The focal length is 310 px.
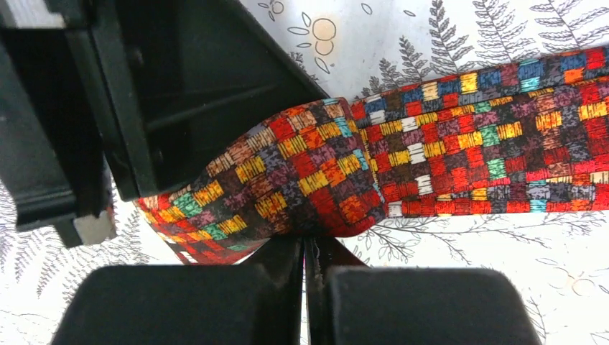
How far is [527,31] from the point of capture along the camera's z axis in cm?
12.4

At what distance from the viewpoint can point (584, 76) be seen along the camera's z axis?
0.12 metres

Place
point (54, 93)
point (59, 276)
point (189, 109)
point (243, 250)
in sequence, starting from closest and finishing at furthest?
point (54, 93)
point (189, 109)
point (243, 250)
point (59, 276)

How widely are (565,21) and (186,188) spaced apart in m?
0.16

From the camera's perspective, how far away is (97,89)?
0.225 ft

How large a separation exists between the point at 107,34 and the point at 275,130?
50 millimetres

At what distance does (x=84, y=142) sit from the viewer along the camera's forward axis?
0.235ft

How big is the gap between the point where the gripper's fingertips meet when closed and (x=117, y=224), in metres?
0.11

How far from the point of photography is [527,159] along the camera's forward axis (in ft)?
0.40

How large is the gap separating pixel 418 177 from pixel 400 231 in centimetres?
3.0

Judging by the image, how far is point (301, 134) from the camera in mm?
100

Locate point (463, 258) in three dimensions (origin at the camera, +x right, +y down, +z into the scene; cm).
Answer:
(7.1, 3.7, 14.0)

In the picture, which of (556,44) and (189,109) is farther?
(556,44)

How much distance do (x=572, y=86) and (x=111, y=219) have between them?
159 millimetres

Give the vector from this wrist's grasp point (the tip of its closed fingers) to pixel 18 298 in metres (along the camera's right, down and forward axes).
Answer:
(-0.191, 0.063, 0.054)

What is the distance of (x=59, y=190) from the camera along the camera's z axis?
0.214 ft

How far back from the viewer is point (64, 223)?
6.5 centimetres

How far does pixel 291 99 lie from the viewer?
0.380ft

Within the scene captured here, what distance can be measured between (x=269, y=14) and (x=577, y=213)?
0.16m

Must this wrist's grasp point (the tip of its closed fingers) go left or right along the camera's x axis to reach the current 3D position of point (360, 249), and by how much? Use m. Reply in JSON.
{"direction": "right", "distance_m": 0.027}

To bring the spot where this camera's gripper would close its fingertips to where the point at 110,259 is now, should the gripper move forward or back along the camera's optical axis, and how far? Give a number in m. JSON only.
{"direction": "forward", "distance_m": 0.034}

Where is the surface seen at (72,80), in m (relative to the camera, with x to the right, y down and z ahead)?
(-0.050, -0.021, 0.066)

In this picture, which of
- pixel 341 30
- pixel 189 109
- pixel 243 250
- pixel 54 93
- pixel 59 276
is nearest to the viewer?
pixel 54 93

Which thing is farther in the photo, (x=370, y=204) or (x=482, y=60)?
(x=482, y=60)

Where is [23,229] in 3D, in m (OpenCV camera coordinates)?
(-0.057, 0.011, 0.062)

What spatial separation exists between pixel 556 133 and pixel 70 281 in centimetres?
26.8

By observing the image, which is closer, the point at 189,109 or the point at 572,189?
the point at 189,109
